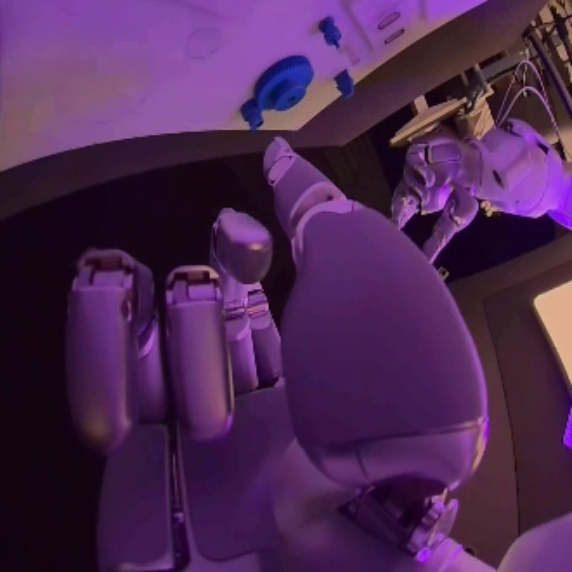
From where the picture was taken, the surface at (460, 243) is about 2412 millimeters away.
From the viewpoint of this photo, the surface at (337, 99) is 312 millimeters away.
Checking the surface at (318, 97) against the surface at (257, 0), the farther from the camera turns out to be the surface at (318, 97).
